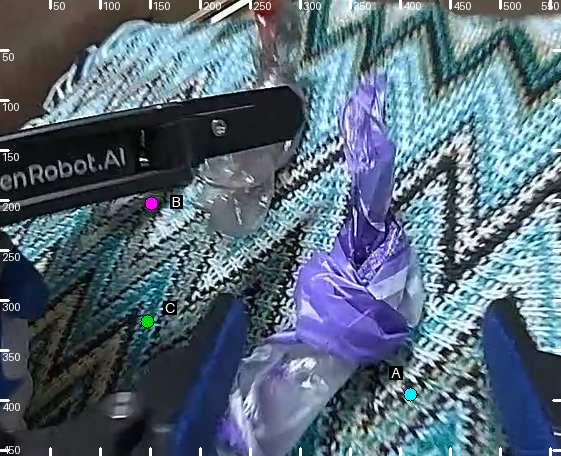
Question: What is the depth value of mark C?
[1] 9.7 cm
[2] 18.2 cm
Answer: 2

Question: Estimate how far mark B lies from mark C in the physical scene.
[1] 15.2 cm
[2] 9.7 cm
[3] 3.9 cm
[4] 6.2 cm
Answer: 4

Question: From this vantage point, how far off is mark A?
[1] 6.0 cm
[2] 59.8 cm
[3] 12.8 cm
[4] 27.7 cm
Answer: 3

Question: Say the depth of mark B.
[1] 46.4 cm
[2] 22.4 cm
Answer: 2

